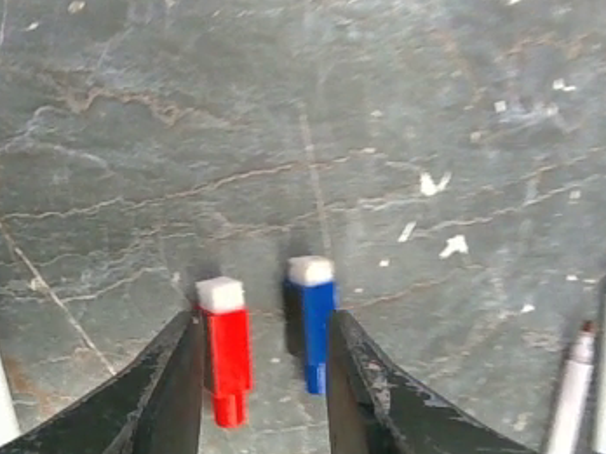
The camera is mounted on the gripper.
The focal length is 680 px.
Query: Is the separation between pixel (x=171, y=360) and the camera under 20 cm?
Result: yes
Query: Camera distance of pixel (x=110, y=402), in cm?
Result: Depth: 9.3 cm.
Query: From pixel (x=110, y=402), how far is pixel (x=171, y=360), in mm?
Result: Best guess: 17 mm.
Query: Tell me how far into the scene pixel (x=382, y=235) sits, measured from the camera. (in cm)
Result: Estimated at 22.0 cm.
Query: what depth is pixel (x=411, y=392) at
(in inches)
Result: 3.9 in or so.
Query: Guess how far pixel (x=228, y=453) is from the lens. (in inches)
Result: That's 7.8 in.
